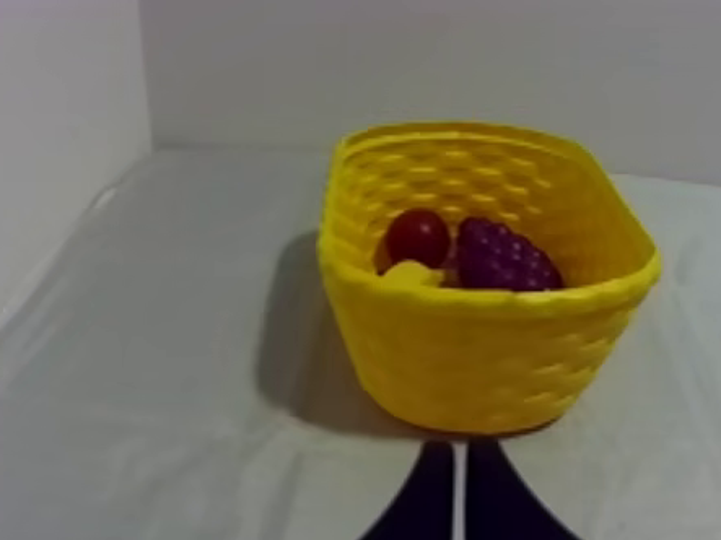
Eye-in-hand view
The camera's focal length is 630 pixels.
Operator: How much distance separates the camera from the basket at pixel (x=469, y=334)? A rough figure will do. Reply in plain English.
Robot: Around 31 cm.
Operator: Before I pick it up, is the basket at pixel (x=469, y=334) wider than 7 cm?
Robot: yep
